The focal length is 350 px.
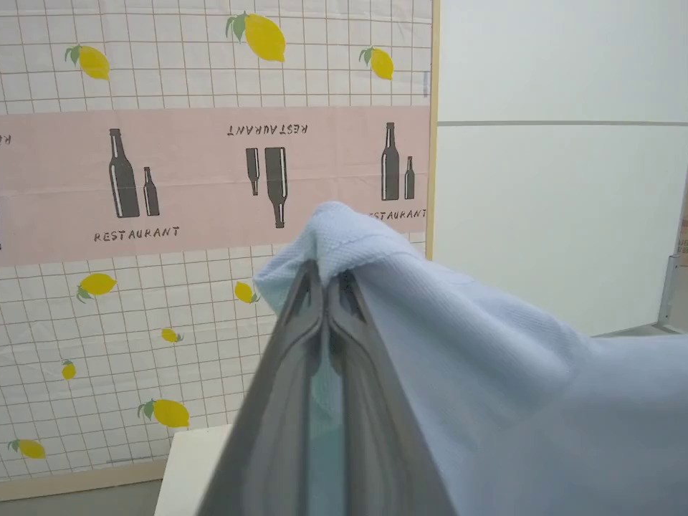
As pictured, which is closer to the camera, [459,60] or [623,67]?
[459,60]

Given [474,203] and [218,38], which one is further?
[474,203]

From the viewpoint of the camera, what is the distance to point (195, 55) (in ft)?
2.169

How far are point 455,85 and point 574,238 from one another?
2.339 feet

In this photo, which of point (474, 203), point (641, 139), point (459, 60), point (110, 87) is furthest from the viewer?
point (641, 139)

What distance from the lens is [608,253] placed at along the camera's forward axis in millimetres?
1384

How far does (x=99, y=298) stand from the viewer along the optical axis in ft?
2.391

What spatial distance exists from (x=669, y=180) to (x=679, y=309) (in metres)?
0.629

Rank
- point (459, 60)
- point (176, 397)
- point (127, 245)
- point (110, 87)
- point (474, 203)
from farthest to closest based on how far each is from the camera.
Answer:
point (474, 203) > point (459, 60) > point (176, 397) > point (127, 245) > point (110, 87)

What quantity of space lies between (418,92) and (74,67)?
2.376 feet

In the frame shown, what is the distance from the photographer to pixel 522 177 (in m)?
1.186

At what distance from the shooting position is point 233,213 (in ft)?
2.518

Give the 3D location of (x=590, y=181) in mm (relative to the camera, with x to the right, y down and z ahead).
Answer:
(851, -267, 1273)

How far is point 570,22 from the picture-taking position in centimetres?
110.0

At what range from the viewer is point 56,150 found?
627 mm

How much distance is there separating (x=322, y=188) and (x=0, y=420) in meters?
0.938

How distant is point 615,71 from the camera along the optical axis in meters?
1.205

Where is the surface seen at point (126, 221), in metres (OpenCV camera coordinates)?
(-0.464, -0.079, 0.703)

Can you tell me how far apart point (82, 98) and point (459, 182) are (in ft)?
3.292

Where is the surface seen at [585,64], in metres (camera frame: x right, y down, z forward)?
(0.783, -0.629, 1.161)

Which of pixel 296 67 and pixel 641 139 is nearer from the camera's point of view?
pixel 296 67

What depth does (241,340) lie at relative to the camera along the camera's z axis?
2.796 ft

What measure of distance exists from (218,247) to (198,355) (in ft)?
0.906
